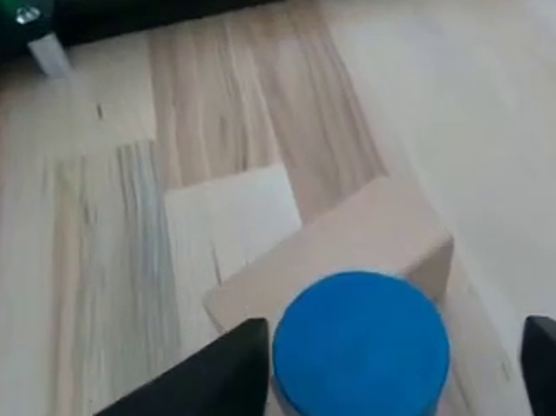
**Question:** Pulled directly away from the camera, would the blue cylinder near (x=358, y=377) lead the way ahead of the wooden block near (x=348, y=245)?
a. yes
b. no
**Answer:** b.

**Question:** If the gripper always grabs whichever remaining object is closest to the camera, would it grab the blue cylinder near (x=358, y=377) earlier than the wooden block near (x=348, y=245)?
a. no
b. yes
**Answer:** b.

